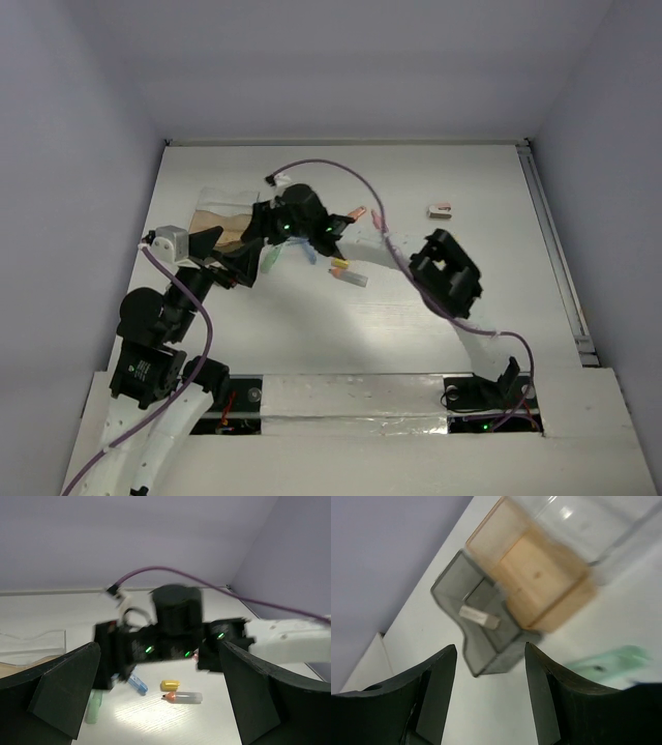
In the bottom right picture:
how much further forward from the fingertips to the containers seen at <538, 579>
0.137 m forward.

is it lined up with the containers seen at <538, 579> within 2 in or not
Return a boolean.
false

